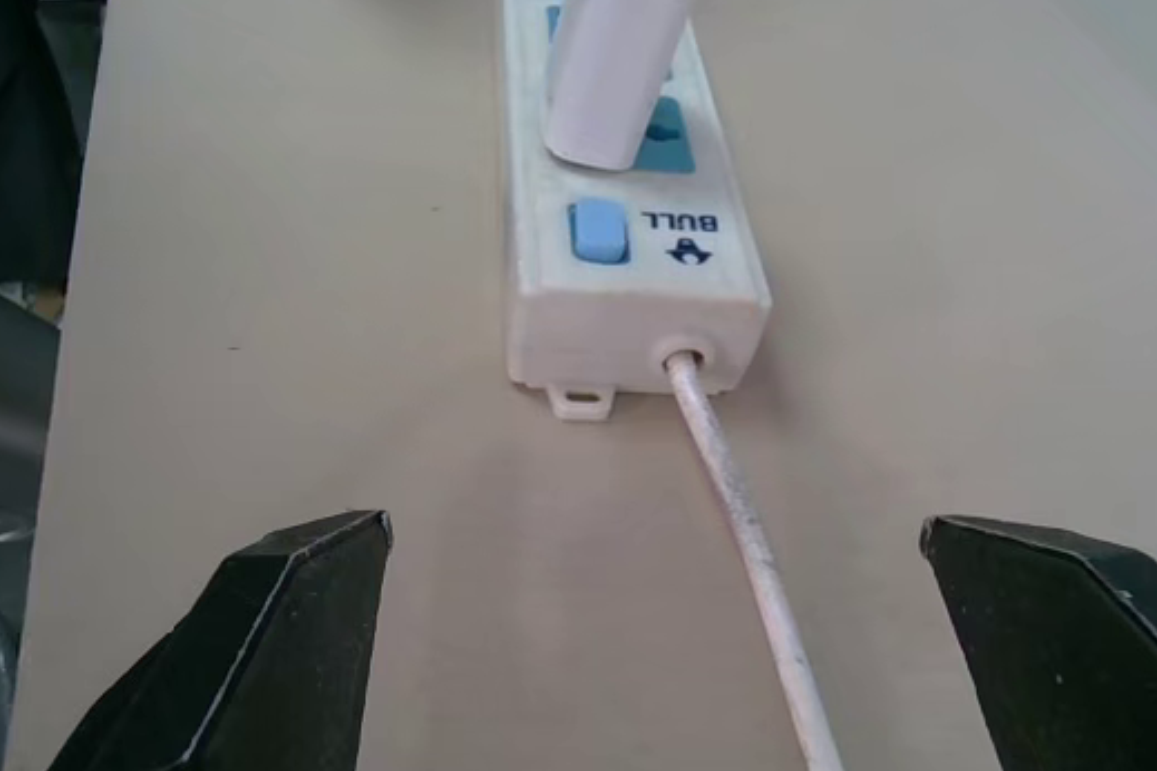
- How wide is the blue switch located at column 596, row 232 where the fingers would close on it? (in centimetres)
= 1.2
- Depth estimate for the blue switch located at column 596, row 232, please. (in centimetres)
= 19.0
